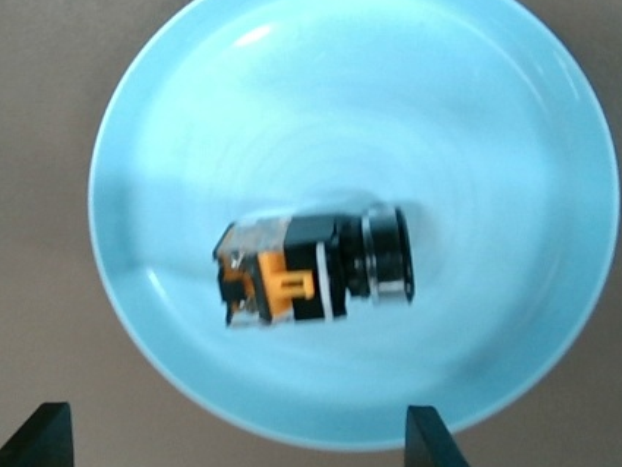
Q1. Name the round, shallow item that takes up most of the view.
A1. a light-blue plate

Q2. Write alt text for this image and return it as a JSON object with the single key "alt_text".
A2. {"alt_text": "Overhead view of a black and orange electrical switch part lying on a round light-blue plate, with dark gripper tips at the bottom corners."}

Q3. In your own frame, how far and which ways do you need to move to touch the round light-blue plate @ (167,84) (centimeters)? A rough figure will do. Count right and down and forward as positive.
A3. [-3, -11, 5]

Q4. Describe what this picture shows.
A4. A black and orange push-button switch component lies on its side on a light-blue plate on a brownish surface, with two dark gripper fingertips at the bottom edge.

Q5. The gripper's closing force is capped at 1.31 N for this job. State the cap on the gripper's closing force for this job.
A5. The closing force is capped at 1.31 N.

